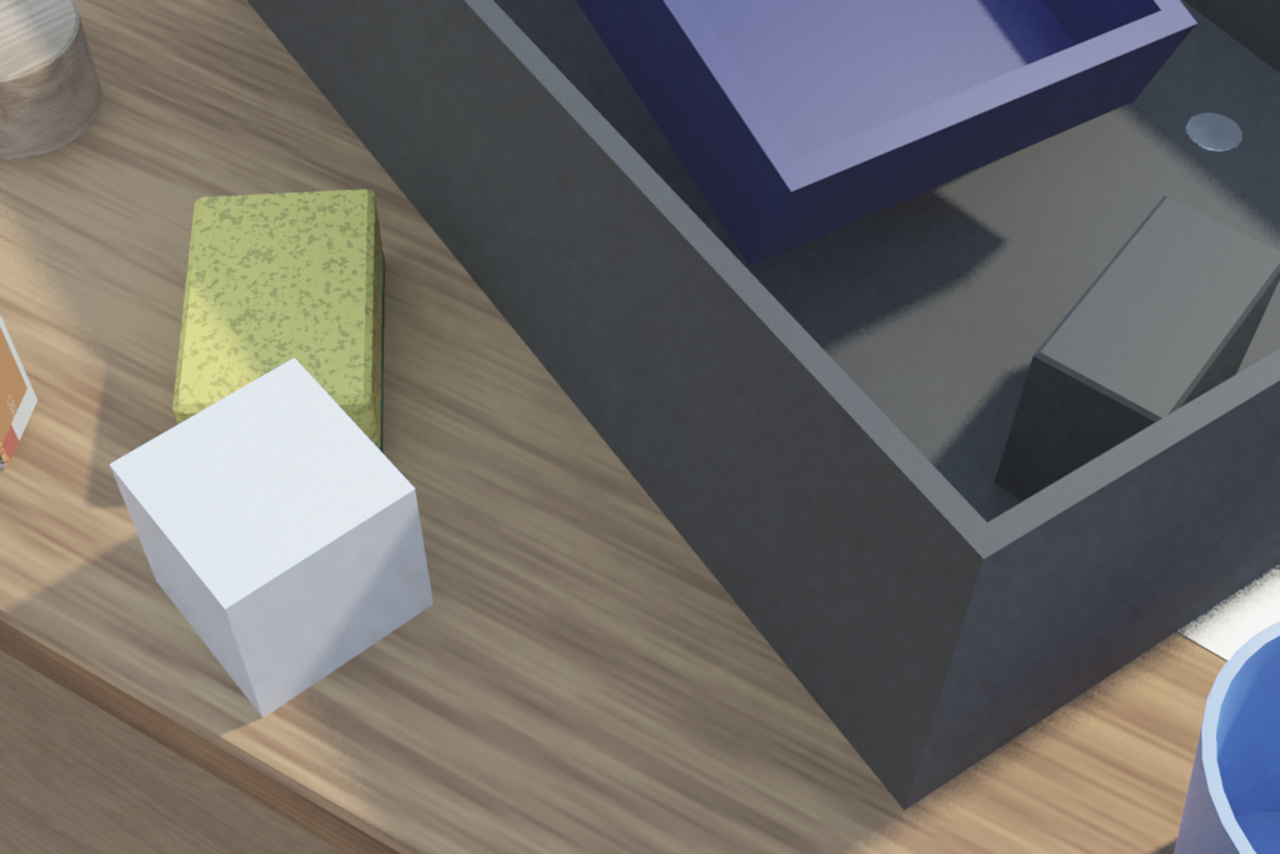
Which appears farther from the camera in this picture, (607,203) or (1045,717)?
(1045,717)

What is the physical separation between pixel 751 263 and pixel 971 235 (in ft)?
0.408

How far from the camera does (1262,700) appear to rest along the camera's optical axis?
40.3cm

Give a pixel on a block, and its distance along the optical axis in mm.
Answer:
(1139,343), 456 mm

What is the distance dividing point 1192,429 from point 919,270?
0.641 ft

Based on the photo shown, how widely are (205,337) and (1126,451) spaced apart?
26.7 centimetres

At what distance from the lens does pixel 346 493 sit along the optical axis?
17.09 inches

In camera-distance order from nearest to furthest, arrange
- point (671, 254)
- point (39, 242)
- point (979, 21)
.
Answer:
point (671, 254), point (979, 21), point (39, 242)

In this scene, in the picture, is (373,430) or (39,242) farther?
(39,242)

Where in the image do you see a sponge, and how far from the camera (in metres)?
[285,299], 0.504 metres

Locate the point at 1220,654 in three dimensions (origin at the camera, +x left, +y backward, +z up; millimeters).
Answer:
(-161, -472, -63)

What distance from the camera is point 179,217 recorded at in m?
0.570

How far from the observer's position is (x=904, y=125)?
1.493ft

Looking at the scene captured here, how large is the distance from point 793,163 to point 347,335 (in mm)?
143

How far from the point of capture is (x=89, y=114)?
59.2 centimetres

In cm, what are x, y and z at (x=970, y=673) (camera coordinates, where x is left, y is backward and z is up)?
(-7.7, -39.5, -5.7)

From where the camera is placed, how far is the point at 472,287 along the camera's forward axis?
0.553 meters

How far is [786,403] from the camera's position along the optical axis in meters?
0.395

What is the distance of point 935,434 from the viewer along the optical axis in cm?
51.4
